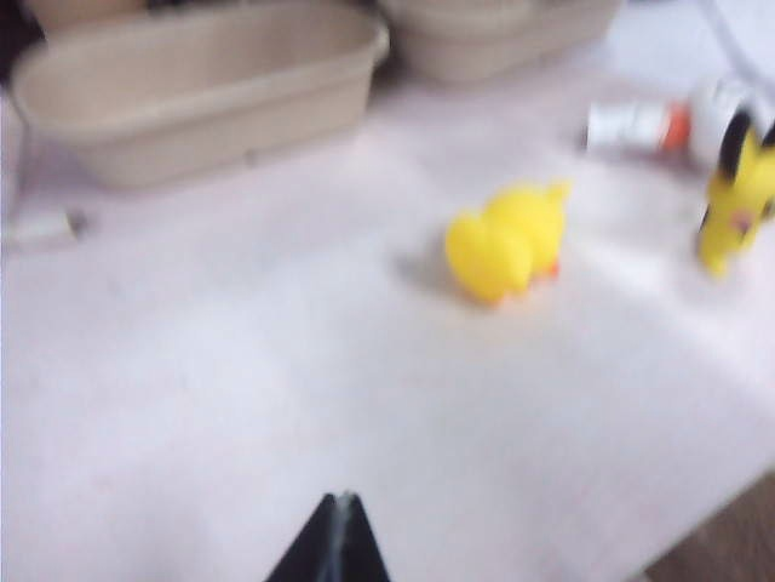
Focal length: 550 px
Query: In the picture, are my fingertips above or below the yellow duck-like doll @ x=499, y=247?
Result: The fingertips appear below the yellow duck-like doll @ x=499, y=247 in the picture.
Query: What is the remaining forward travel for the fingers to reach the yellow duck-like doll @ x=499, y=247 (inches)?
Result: Approx. 5 in.
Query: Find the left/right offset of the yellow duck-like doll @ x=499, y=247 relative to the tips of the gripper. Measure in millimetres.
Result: 45 mm to the right or so.
